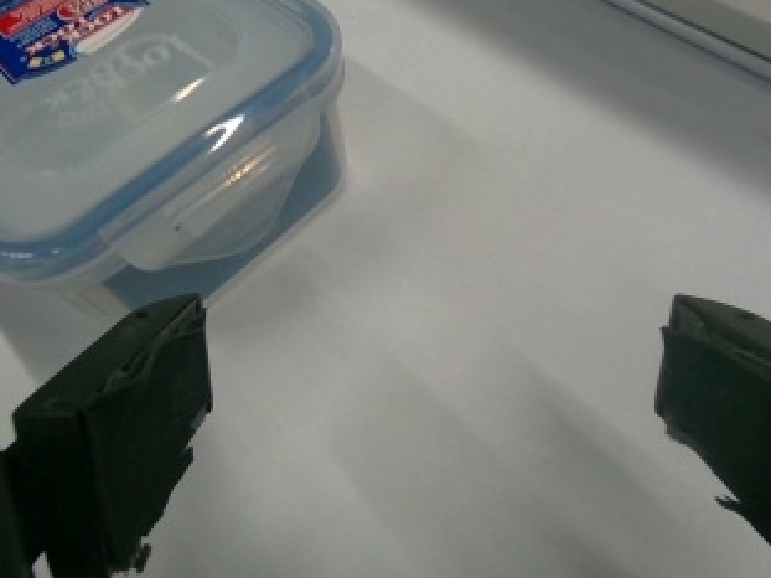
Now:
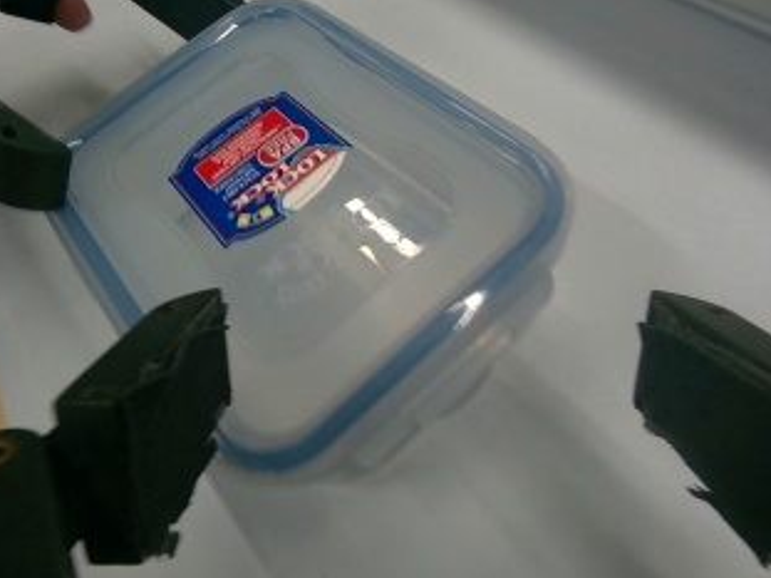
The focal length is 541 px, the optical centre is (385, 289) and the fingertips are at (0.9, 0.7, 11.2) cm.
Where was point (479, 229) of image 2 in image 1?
[253, 66]
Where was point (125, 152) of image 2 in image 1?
out of view
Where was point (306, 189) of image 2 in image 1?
[100, 37]
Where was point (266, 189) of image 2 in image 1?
[61, 38]
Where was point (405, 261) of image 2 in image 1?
[183, 91]
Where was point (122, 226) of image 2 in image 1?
out of view
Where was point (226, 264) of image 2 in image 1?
[12, 97]
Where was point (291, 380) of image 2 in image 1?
[67, 187]
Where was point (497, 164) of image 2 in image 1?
[277, 19]
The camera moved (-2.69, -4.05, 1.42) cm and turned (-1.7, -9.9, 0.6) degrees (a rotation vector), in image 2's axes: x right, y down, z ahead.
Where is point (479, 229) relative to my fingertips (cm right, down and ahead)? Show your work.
Match in image 1: (253, 66)
Lens distortion: small
Corrected for the turn = (253, 66) rotated by (1.7, 9.9, -0.6) degrees = (346, 54)
Disparity in y = 54 − 229 = -175 px
Pixels from centre = 54 − 289 = -235 px
Depth = (focal length × move down − pixels from centre × move ahead) / disparity = (541 × (-4.05) − (-235) × 1.42) / (-175) = (-2191.05 − (-333.7)) / (-175) = -1857.35 / (-175) = 10.6 cm
Right of the camera = (x − centre x) × depth / focal length = (479 − 385) × 10.6 / 541 = 1.8 cm
Down from the camera = (y − centre y) × depth / focal length = (229 − 289) × 10.6 / 541 = -1.2 cm
Offset = (right, down, depth) − fingertips = (1.8, -1.2, 10.6) − (0.9, 0.7, 11.2) = (0.9, -1.9, -0.6) cm
Between the fingers? no
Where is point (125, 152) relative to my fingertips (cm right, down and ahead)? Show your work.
Match in image 1: out of view, so can't triangulate
Depth by eye ≈ 13.8 cm
Right of the camera = (x − centre x) × depth / focal length = (125 − 385) × 13.8 / 541 = -6.6 cm
Down from the camera = (y − centre y) × depth / focal length = (152 − 289) × 13.8 / 541 = -3.5 cm
Offset = (right, down, depth) − fingertips = (-6.6, -3.5, 13.8) − (0.9, 0.7, 11.2) = (-7.5, -4.2, 2.6) cm
Between the fingers? no
